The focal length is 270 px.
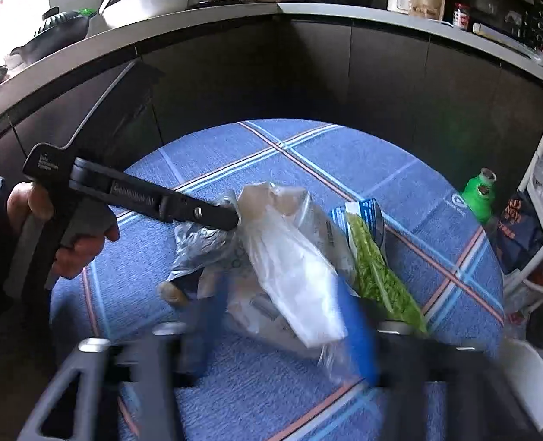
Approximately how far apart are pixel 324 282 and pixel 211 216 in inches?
3.54

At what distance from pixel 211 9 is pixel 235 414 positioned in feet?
2.873

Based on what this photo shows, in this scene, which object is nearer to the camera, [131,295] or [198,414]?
[198,414]

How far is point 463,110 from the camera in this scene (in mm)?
755

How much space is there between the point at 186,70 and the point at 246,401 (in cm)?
74.4

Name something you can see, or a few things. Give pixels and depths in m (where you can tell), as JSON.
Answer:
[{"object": "white bag", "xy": [299, 270], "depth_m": 0.174}, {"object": "white bin", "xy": [523, 378]}, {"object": "green packet", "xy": [381, 275], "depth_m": 0.188}, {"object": "green bottle", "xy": [480, 195], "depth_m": 0.635}]

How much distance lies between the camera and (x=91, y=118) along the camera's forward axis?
13.7 cm

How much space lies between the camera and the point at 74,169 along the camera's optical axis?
13.3 cm

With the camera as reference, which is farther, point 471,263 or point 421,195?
point 421,195

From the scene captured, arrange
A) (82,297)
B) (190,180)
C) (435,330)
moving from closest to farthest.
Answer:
(435,330)
(82,297)
(190,180)

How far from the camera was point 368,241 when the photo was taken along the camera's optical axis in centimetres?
21.1

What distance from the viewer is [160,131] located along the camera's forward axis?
635 millimetres

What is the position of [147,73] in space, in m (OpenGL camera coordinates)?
(-0.090, 0.104, -0.153)

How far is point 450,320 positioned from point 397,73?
952mm

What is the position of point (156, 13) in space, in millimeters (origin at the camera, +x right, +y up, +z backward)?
(-366, 634, -572)

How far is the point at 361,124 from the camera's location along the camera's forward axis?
1.034 m

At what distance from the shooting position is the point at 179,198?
16.5 centimetres

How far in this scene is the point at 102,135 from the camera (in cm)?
14.5
